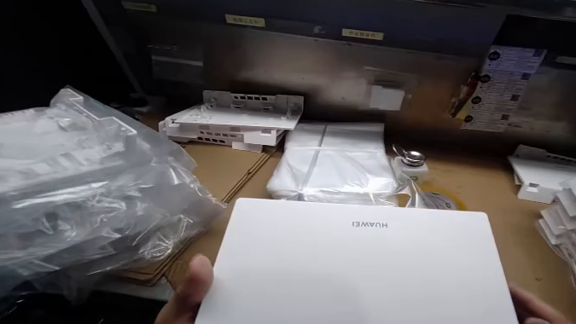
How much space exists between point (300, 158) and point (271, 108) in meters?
0.210

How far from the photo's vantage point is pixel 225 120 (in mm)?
578

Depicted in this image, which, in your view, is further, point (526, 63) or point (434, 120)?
point (434, 120)

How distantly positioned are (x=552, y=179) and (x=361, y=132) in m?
0.419

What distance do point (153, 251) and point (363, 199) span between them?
29.4 centimetres

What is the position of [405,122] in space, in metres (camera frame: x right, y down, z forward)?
(0.272, -0.125, 0.577)

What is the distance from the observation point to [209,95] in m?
0.674

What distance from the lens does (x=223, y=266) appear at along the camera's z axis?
20.7cm

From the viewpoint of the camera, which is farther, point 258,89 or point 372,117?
point 258,89

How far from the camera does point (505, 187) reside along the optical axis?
0.465 metres

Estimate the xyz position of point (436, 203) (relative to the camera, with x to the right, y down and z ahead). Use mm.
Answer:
(249, 94, 405)

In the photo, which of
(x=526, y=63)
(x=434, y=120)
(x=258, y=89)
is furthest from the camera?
(x=258, y=89)

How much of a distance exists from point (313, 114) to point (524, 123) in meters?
0.486

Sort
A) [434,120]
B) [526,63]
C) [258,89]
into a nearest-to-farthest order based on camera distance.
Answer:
1. [526,63]
2. [434,120]
3. [258,89]

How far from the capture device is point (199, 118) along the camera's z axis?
594 mm

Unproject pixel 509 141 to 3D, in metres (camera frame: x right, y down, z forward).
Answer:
(0.524, -0.067, 0.531)

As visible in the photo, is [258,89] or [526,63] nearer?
[526,63]

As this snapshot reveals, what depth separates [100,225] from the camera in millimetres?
290

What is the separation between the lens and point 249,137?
0.577 metres

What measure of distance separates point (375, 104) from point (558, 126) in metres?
0.430

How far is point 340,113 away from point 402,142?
0.596 ft

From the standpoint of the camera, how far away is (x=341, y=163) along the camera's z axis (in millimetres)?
489

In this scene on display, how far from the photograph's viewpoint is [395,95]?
528 mm
